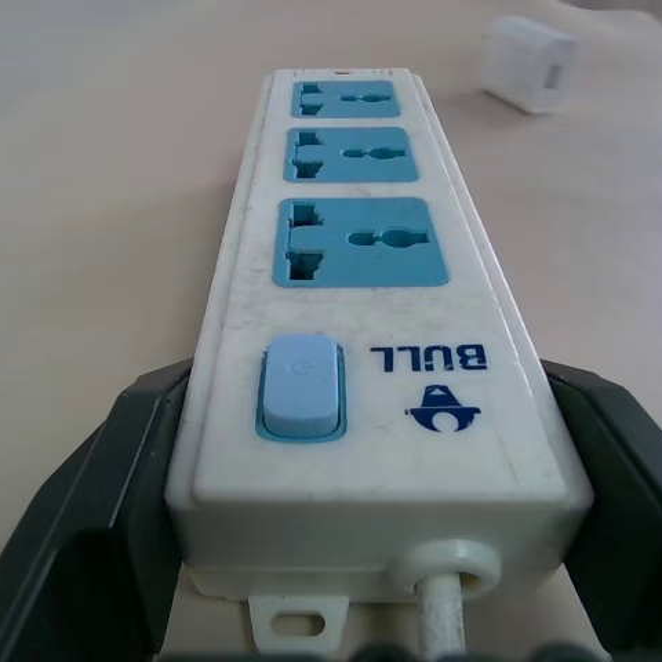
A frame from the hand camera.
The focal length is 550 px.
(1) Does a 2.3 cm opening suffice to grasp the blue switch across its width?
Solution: yep
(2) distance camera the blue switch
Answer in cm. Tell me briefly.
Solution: About 7.7 cm.
